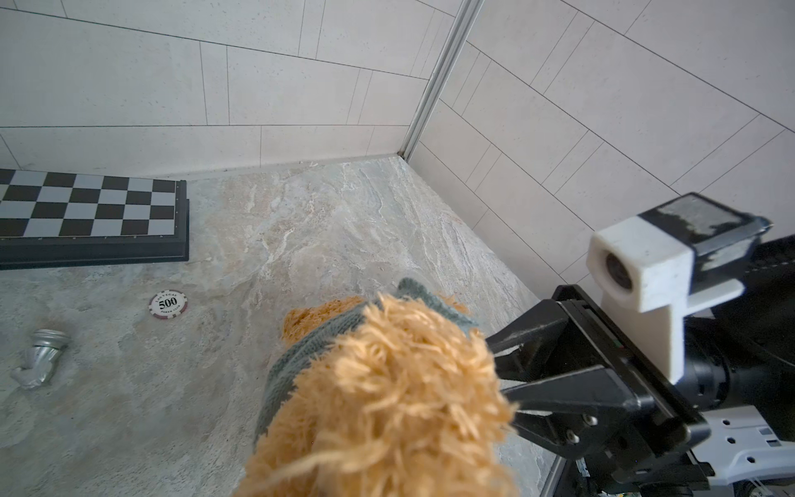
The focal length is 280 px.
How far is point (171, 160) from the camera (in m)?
0.49
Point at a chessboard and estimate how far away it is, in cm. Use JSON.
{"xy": [73, 220], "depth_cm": 34.3}
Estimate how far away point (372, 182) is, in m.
0.71
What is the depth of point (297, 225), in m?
0.53
